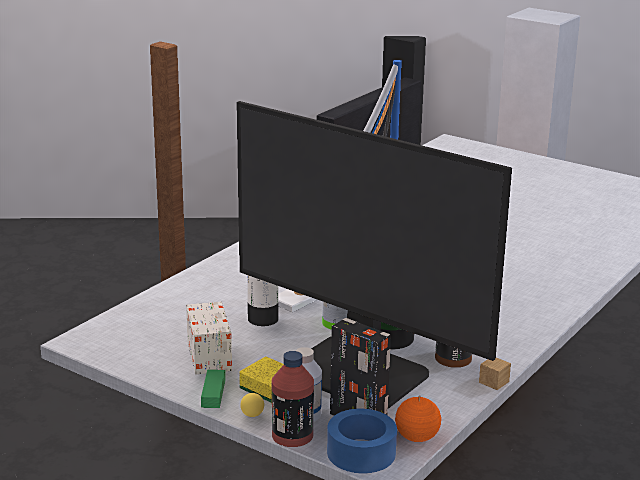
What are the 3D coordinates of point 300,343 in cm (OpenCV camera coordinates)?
(-3.6, 19.3, 213.4)

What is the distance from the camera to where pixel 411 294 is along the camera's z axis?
1.896 m

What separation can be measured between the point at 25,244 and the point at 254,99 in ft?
3.379

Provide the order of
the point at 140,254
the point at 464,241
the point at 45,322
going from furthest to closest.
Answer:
the point at 140,254 → the point at 45,322 → the point at 464,241

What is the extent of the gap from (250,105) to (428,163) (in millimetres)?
363

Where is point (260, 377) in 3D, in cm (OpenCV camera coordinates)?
(-10.2, 23.5, 195.4)

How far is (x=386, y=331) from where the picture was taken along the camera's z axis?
6.906ft

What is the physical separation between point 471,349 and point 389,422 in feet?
0.599

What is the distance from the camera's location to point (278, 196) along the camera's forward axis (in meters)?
2.005

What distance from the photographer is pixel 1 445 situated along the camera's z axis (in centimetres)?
312.2

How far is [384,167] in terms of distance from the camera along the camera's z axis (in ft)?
6.051

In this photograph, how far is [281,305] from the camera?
226.0 cm

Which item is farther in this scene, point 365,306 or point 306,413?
point 365,306

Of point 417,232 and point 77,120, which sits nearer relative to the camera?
point 417,232

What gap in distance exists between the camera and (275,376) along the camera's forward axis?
5.931 ft

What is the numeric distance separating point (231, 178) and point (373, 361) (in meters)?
2.782

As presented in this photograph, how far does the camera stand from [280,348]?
2116 millimetres
